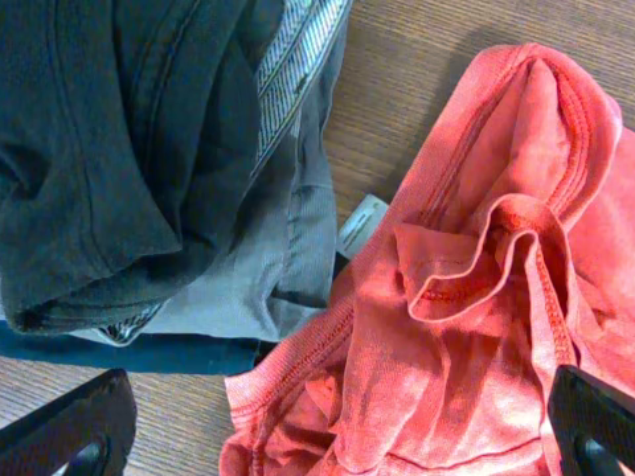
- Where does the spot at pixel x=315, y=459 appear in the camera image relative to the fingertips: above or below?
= below
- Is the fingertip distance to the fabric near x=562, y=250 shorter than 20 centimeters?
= yes
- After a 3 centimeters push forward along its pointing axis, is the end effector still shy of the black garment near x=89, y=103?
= yes
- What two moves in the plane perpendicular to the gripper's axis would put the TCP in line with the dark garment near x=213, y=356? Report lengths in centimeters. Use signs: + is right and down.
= (-5.5, 5.3)
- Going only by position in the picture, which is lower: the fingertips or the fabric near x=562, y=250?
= the fingertips
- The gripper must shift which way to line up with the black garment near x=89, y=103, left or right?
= left
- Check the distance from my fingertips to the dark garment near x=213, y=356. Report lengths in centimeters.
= 10.5
